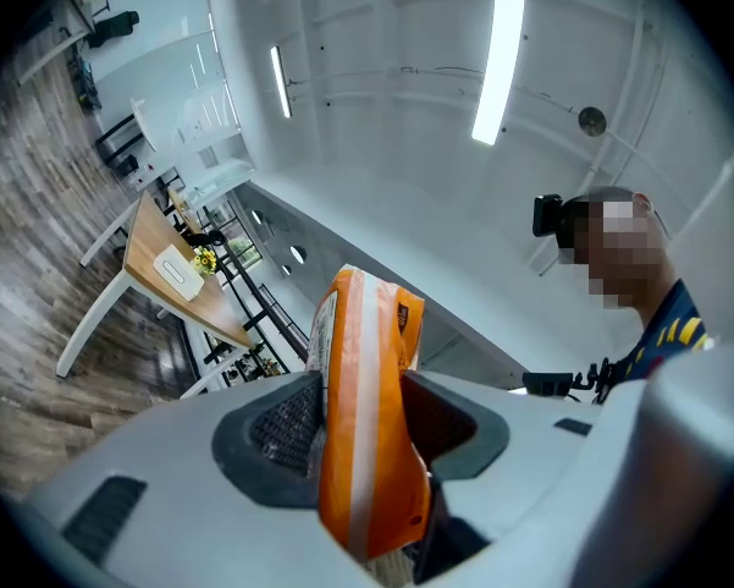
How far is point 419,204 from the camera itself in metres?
2.514

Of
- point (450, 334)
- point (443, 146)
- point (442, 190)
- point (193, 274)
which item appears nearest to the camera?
point (193, 274)

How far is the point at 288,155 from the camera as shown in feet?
11.300

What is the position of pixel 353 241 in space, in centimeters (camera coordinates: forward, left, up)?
(207.2, 15.5, 60.9)

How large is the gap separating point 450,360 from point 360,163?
5667mm

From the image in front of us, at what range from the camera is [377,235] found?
2.140 m

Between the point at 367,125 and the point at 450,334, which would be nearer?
the point at 367,125

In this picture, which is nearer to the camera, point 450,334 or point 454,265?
point 454,265

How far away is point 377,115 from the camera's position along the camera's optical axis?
6.839ft

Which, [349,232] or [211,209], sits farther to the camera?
[211,209]

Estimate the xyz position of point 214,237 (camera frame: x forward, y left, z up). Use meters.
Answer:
(1.546, 1.606, 0.578)

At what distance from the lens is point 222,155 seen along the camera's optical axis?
3.289m

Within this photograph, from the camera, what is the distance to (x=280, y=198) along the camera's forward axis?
271.2 centimetres

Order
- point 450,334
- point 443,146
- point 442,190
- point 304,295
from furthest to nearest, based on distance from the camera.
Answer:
point 304,295 → point 450,334 → point 442,190 → point 443,146

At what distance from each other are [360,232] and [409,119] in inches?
70.39

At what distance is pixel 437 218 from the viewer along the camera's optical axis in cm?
234.9

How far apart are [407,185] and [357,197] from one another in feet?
2.706

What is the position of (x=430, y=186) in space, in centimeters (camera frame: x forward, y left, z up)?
(238.6, -94.2, 156.9)

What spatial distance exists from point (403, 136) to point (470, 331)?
8.849 feet

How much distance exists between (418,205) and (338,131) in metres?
2.097

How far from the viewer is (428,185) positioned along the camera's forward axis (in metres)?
2.398

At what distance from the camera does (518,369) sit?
132.8cm

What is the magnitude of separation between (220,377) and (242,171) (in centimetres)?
416.4
